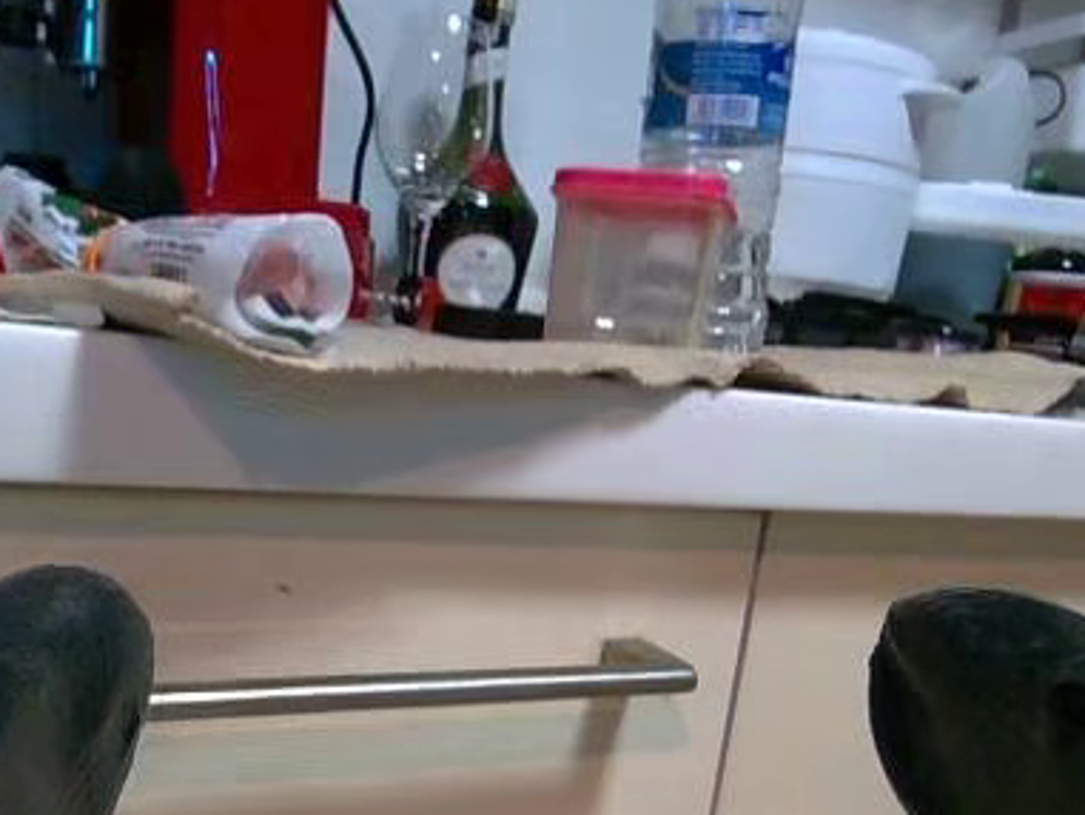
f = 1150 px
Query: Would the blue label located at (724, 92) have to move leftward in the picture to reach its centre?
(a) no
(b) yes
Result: b
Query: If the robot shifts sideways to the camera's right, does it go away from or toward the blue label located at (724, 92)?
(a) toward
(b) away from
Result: a
